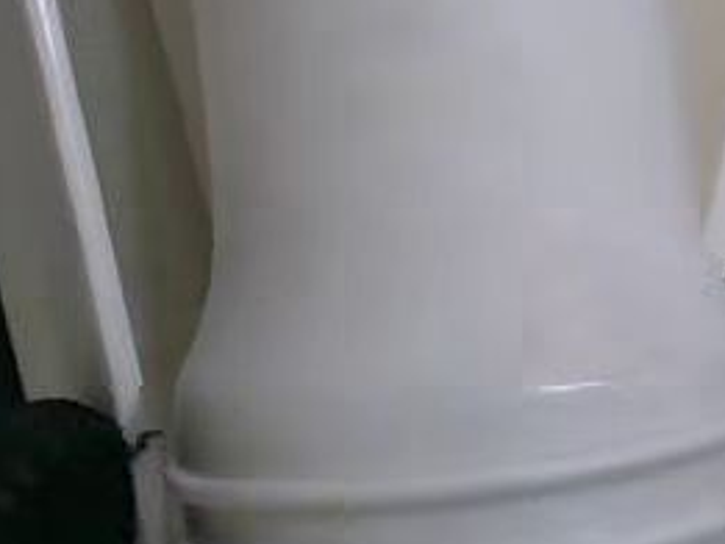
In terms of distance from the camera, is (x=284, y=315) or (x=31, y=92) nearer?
(x=284, y=315)

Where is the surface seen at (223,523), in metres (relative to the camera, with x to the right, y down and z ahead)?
(-0.010, 0.018, 0.081)

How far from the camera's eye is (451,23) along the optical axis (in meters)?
0.080

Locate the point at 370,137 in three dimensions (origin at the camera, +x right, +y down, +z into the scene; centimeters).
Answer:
(0.1, -0.9, 8.0)

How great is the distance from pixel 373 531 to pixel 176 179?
0.045 m

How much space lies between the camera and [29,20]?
10.3cm

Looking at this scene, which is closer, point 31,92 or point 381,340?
point 381,340

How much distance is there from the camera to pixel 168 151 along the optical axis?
106 millimetres

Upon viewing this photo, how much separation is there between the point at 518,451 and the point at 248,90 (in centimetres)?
3.4

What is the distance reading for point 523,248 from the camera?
0.076 meters

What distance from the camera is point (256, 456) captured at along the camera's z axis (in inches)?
3.10

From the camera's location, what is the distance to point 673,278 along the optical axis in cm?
7.8

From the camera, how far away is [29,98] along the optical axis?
106mm

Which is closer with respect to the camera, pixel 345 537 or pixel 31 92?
pixel 345 537

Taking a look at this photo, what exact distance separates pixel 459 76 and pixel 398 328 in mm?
18

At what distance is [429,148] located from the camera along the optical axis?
7.9 cm

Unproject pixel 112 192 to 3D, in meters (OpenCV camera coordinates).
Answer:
(-0.023, -0.007, 0.105)

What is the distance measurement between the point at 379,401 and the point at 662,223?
2.4 centimetres

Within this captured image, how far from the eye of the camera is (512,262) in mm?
76

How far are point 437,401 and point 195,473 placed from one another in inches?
0.84
